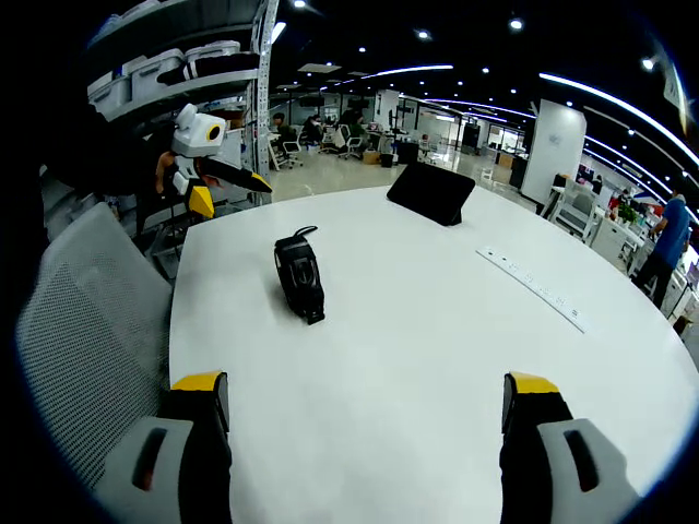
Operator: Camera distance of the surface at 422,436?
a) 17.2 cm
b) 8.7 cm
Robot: a
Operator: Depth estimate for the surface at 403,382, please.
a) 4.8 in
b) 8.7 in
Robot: b
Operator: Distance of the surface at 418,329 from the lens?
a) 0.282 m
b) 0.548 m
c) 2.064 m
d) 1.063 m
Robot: a
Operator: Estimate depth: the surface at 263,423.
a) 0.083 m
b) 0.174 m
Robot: b
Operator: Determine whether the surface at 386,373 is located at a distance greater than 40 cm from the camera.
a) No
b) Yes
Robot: a
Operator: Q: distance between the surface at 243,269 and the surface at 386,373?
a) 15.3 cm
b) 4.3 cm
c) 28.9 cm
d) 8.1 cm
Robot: c
